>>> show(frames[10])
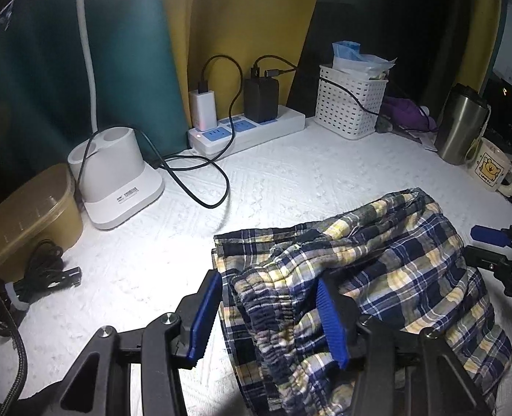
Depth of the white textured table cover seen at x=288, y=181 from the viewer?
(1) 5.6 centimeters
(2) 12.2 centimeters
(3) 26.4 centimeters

(3) 26.4 centimeters

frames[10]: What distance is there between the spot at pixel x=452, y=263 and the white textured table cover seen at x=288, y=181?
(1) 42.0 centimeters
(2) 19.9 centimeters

(2) 19.9 centimeters

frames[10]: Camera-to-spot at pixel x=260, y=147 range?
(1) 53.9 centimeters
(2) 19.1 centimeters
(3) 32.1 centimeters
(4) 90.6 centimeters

(3) 32.1 centimeters

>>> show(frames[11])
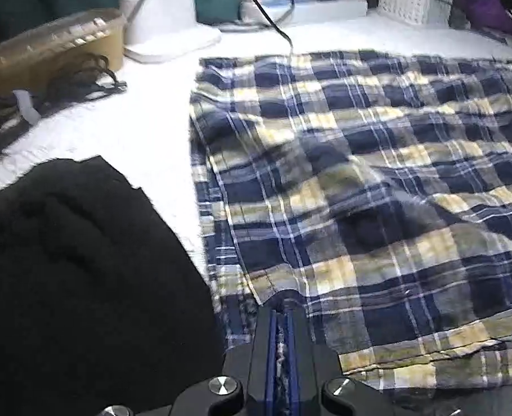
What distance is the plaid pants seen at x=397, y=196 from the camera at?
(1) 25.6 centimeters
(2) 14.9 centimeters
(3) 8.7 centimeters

(2) 14.9 centimeters

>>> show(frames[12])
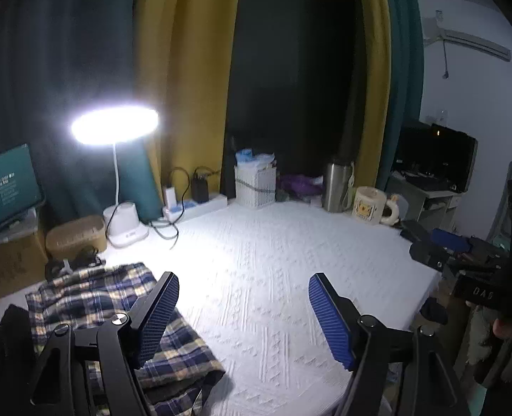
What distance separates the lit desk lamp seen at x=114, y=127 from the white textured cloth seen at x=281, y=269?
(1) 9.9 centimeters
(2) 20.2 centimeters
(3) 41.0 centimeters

(3) 41.0 centimeters

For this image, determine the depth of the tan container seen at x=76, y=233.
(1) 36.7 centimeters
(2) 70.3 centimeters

(1) 36.7 centimeters

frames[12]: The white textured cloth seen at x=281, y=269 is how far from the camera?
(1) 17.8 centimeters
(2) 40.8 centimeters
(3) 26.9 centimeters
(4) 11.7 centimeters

(2) 40.8 centimeters

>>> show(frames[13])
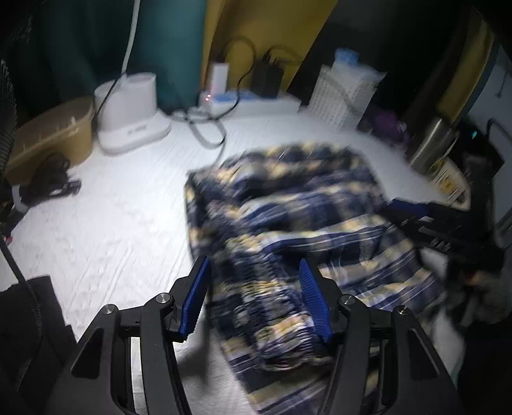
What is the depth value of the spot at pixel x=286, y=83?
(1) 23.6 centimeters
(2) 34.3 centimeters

(2) 34.3 centimeters

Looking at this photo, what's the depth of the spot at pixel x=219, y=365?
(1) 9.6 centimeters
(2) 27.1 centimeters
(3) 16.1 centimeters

(1) 9.6 centimeters

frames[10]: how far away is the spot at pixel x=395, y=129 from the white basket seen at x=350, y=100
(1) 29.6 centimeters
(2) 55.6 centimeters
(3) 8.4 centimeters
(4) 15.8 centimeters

(4) 15.8 centimeters

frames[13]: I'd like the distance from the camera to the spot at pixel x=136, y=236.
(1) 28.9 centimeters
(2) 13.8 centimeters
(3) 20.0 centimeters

(2) 13.8 centimeters

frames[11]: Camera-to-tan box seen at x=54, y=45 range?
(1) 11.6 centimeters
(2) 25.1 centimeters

(2) 25.1 centimeters

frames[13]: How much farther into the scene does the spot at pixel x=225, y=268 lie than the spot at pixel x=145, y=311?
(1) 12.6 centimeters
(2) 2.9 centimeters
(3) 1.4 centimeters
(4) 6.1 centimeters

(4) 6.1 centimeters

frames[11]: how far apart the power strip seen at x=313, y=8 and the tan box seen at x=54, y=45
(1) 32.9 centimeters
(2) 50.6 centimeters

(1) 32.9 centimeters

